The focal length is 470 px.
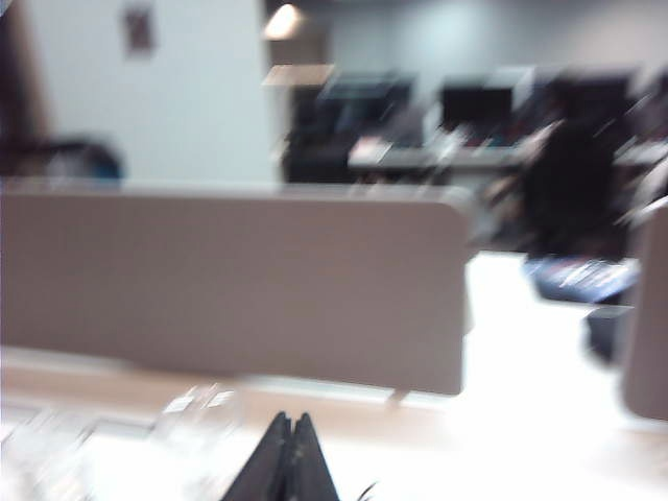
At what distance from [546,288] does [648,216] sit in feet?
1.993

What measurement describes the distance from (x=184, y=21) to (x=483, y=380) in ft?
6.334

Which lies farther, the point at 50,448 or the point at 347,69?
the point at 347,69

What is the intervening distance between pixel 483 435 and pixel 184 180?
6.190 ft

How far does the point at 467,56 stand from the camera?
409.1 centimetres

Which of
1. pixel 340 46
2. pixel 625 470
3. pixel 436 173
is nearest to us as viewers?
pixel 625 470

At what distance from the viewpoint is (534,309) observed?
3.475 feet

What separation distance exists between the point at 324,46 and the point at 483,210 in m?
2.098

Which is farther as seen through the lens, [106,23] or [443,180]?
[443,180]

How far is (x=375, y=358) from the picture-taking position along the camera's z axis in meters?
0.690

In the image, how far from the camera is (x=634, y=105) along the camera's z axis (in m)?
2.715

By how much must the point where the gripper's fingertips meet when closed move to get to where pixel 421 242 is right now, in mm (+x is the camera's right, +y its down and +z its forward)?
(112, -45, 508)

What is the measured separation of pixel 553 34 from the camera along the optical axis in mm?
3904

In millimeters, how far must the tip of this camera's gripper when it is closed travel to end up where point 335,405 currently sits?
683

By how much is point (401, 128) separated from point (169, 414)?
3660mm

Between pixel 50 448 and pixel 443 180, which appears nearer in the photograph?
pixel 50 448

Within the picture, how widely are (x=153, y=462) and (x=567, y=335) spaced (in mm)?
770

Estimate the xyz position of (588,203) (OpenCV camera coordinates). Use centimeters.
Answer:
(143.4, -26.6, 275.6)

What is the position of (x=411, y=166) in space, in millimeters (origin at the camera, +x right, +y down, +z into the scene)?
(566, -650, 3738)

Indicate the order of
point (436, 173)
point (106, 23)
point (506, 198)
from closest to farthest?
point (106, 23)
point (506, 198)
point (436, 173)

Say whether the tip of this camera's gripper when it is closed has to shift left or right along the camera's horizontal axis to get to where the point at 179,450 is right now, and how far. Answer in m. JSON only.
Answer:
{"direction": "left", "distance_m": 0.147}

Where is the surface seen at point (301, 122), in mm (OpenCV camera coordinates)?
(-297, -967, 3632)

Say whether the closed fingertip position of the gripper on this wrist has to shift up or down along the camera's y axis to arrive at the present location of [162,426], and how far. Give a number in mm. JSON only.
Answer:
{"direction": "down", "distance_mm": 146}

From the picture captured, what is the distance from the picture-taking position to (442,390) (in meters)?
0.691

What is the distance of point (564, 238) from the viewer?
2849mm

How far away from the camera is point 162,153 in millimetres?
2141

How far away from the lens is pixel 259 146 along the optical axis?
230.8cm
